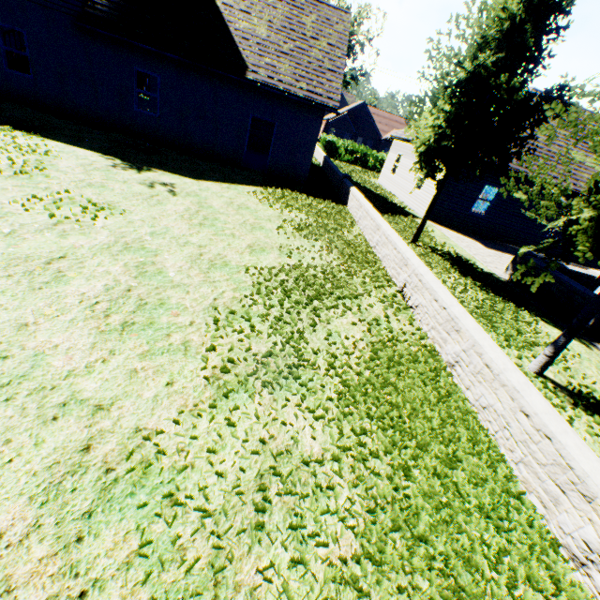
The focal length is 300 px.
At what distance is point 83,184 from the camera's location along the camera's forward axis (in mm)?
7230

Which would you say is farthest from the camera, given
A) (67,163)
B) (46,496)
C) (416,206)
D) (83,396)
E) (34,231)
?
(416,206)

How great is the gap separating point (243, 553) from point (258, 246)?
5.79m

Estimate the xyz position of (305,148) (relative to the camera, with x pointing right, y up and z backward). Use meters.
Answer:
(0.24, 7.19, -14.24)

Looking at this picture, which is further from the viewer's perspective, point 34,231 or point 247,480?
point 34,231

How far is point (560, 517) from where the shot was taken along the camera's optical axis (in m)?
2.97

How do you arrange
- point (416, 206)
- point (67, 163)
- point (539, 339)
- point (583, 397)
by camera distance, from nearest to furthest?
point (583, 397), point (539, 339), point (67, 163), point (416, 206)

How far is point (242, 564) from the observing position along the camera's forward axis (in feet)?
7.14

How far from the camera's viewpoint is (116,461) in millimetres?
2502

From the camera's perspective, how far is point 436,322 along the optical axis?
5484 millimetres

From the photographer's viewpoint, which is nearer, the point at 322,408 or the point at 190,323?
the point at 322,408

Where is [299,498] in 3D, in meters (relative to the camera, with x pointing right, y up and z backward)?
(0.00, -1.73, -2.62)

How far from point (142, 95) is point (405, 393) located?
26.4 meters

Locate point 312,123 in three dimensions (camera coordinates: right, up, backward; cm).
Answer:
(58, 807, -1370)

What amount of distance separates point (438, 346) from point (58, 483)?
5.26 meters

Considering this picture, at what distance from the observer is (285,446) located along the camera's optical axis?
3.04 meters

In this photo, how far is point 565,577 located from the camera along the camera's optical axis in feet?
8.75

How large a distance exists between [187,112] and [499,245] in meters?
16.9

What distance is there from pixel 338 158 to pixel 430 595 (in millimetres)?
35260

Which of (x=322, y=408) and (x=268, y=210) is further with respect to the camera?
(x=268, y=210)

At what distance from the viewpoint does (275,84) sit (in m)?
12.8

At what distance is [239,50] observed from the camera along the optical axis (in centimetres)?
1288

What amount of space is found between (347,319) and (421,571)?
11.6ft
